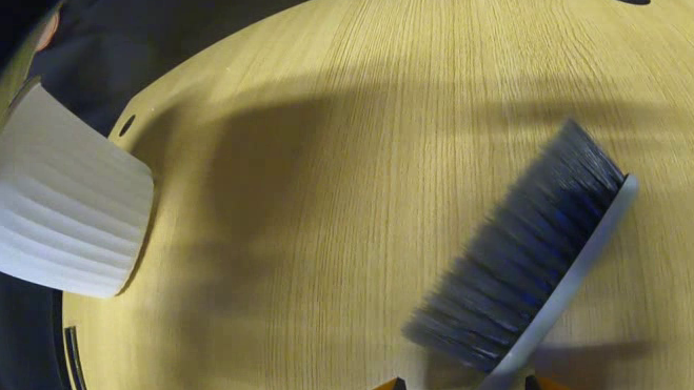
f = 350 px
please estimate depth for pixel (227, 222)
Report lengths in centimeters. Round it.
26 cm or so.
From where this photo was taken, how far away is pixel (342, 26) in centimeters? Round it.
Roughly 33 cm from the viewpoint.
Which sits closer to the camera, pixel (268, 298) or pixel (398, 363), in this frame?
I'd say pixel (398, 363).
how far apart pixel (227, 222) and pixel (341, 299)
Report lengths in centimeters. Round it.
Approximately 13 cm.
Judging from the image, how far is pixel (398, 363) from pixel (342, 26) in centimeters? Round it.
approx 36 cm
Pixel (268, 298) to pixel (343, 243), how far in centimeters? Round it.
Somewhere around 7 cm.
